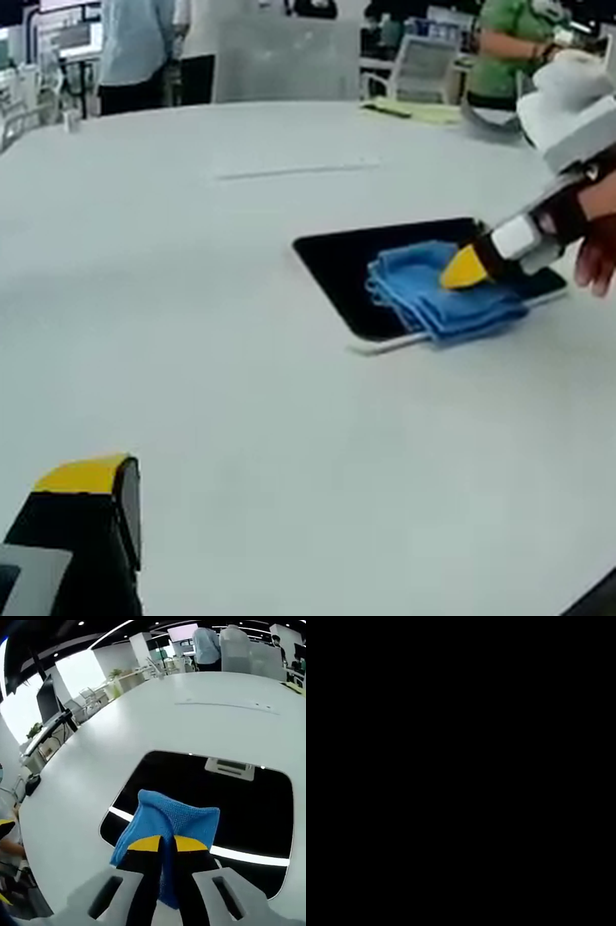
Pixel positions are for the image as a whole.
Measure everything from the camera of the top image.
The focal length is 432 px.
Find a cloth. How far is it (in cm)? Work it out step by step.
Position in the image: (435, 289)
Endpoints: (383, 250), (492, 333)
Apparent size = sqrt((492 - 383)**2 + (333 - 250)**2) = 137 px
True size ~ 11.0 cm
Distance from the camera = focal length * true size / apparent size = 432 * 11.0 / 137 = 34.7 cm
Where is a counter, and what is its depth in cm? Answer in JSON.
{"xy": [202, 387], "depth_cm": 25.0}
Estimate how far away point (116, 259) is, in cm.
36.2
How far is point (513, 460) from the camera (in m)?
0.225
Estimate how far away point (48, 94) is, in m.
3.620
